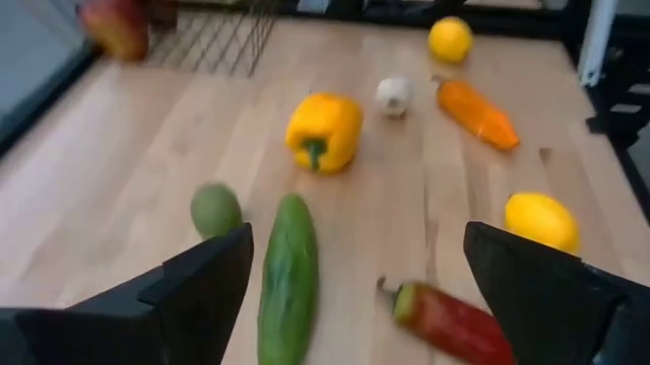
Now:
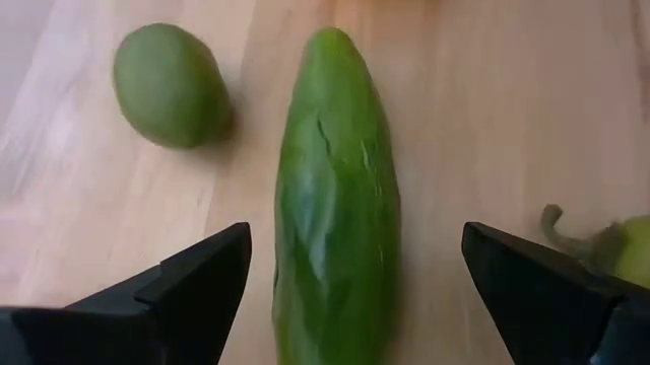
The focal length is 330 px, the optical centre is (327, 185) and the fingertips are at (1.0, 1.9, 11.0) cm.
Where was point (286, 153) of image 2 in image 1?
[270, 247]
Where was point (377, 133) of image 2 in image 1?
[310, 242]
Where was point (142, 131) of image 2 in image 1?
[201, 231]
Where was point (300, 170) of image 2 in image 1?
[276, 254]
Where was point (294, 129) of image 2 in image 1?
[275, 236]
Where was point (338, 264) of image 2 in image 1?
[289, 291]
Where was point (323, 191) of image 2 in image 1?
[285, 263]
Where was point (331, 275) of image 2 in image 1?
[286, 295]
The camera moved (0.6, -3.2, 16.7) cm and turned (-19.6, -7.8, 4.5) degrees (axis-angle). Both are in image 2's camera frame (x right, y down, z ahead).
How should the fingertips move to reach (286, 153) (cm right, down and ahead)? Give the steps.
Same point in image 1: (270, 247)
Lens distortion: small, but the point shifts too little to triangulate reliably
Depth by eye ≈ 12.2 cm
Right of the camera = (x − centre x) × depth / focal length = (286 − 327) × 12.2 / 330 = -1.5 cm
Down from the camera = (y − centre y) × depth / focal length = (153 − 185) × 12.2 / 330 = -1.2 cm
From the fingertips = (right, down, depth) − fingertips = (-1.5, -1.2, 12.2) − (1.0, 1.9, 11.0) = (-2.5, -3.1, 1.2) cm
If I closed now, would that point be between the fingertips? no
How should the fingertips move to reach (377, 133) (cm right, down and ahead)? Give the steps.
Same point in image 1: (310, 242)
Lens distortion: small
Corrected for the turn = (310, 242) rotated by (19.6, 7.8, -4.5) degrees = (355, 127)
Shift in x = 355 − 377 = -22 px
Pixels from centre = 355 − 327 = 28 px
Depth = (focal length × move right − pixels from centre × move ahead) / shift = (330 × 0.6 − 28 × 16.7) / (-22) = (198 − 467.6) / (-22) = -269.6 / (-22) = 12.3 cm
Right of the camera = (x − centre x) × depth / focal length = (377 − 327) × 12.3 / 330 = 1.9 cm
Down from the camera = (y − centre y) × depth / focal length = (133 − 185) × 12.3 / 330 = -1.9 cm
From the fingertips = (right, down, depth) − fingertips = (1.9, -1.9, 12.3) − (1.0, 1.9, 11.0) = (0.9, -3.8, 1.3) cm
If I closed now, would that point be between the fingertips? no
